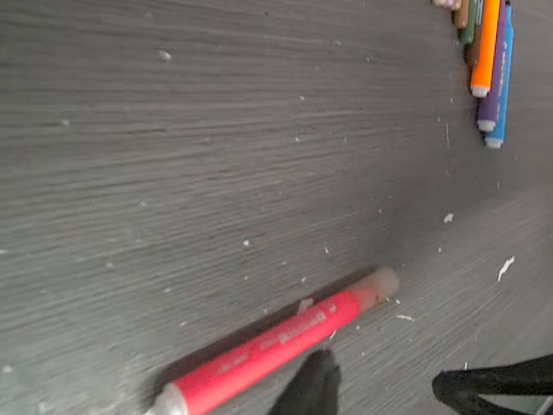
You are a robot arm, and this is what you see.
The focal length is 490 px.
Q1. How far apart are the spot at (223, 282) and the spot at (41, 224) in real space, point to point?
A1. 7.2 centimetres

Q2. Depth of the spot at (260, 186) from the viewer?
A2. 24.4 centimetres

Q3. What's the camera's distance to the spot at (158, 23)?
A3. 20.5 centimetres

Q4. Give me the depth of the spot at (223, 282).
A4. 23.9 centimetres

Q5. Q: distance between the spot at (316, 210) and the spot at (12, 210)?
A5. 12.6 centimetres

